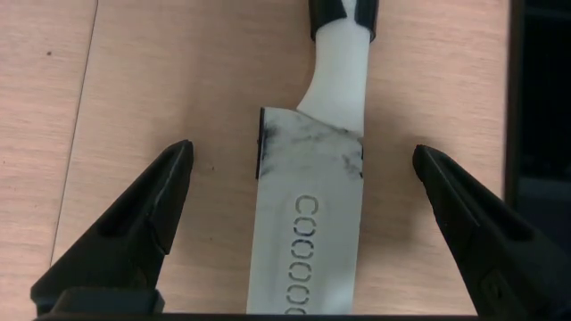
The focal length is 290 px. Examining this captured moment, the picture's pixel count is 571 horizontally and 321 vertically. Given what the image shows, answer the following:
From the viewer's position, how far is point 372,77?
148mm

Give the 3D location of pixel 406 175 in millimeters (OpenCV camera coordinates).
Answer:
(60, 7, 144)

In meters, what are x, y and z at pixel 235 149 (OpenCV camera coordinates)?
(-0.024, -0.005, 0.142)

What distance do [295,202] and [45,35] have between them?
0.492ft

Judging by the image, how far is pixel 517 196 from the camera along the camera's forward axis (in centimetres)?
13.5

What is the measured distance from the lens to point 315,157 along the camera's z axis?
125 millimetres

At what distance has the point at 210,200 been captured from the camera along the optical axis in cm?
14.0

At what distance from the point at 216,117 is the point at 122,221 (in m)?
0.071

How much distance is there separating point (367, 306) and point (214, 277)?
0.074 metres

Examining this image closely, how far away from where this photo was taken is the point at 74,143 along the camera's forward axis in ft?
0.463

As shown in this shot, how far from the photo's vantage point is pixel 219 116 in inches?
5.67

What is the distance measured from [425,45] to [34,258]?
8.57 inches

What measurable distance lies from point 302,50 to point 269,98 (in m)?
0.030

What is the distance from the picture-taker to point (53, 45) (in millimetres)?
145

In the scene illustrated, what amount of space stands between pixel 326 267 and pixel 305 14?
123 mm

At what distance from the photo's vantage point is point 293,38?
0.148 metres

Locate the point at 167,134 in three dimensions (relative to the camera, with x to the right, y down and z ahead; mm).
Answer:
(-58, -13, 143)

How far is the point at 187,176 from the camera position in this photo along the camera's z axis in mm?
124
